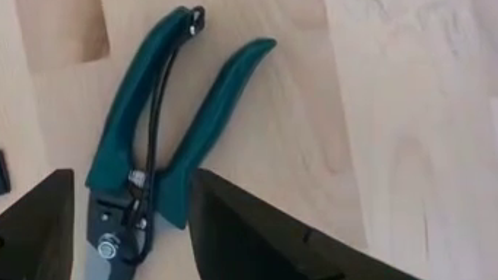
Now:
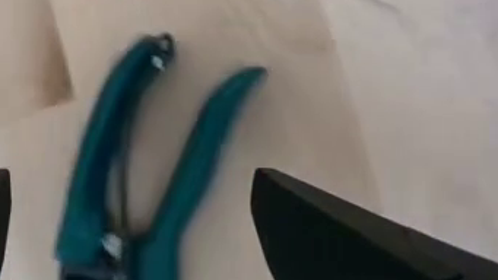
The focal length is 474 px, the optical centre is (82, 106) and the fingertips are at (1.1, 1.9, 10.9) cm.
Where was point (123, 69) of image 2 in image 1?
[159, 34]
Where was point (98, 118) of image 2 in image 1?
[133, 76]
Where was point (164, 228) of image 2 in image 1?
[180, 166]
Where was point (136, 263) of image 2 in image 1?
[156, 191]
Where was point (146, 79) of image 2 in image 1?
[179, 43]
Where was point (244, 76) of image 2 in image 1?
[257, 45]
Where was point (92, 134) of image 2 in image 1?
[126, 89]
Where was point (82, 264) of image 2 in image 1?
[110, 192]
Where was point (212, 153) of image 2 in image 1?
[226, 105]
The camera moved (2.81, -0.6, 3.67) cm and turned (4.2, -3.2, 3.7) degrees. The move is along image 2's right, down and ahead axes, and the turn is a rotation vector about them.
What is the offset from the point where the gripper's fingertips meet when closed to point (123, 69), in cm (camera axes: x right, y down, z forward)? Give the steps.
Match in image 1: (159, 34)
Lens distortion: small
With the camera's turn undone = (159, 34) rotated by (-4.2, 3.2, -3.7) degrees = (182, 63)
Parallax in x = 182 - 123 = 59 px
Pixels from centre = 182 - 82 = 100 px
Depth = (focal length × move right - pixels from centre × move ahead) / parallax = (474 × 2.81 - 100 × 3.67) / 59 = (1331.94 - 367) / 59 = 964.94 / 59 = 16.4 cm
Right of the camera = (x - centre x) × depth / focal length = (123 - 82) × 16.4 / 474 = 1.4 cm
Down from the camera = (y - centre y) × depth / focal length = (69 - 106) × 16.4 / 474 = -1.3 cm
From the fingertips = (right, down, depth) - fingertips = (1.4, -1.3, 16.4) - (1.1, 1.9, 10.9) = (0.3, -3.2, 5.5) cm
Is that point where the fingertips would close? no
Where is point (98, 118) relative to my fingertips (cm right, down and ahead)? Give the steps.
Match in image 1: (133, 76)
Lens distortion: small
With the camera's turn undone = (133, 76) rotated by (-4.2, 3.2, -3.7) degrees = (159, 107)
Parallax in x = 159 - 98 = 61 px
Pixels from centre = 159 - 82 = 77 px
Depth = (focal length × move right - pixels from centre × move ahead) / parallax = (474 × 2.81 - 77 × 3.67) / 61 = (1331.94 - 282.59) / 61 = 1049.35 / 61 = 17.2 cm
Right of the camera = (x - centre x) × depth / focal length = (98 - 82) × 17.2 / 474 = 0.6 cm
Down from the camera = (y - centre y) × depth / focal length = (118 - 106) × 17.2 / 474 = 0.4 cm
From the fingertips = (right, down, depth) - fingertips = (0.6, 0.4, 17.2) - (1.1, 1.9, 10.9) = (-0.5, -1.5, 6.3) cm
Is that point where the fingertips would close? no
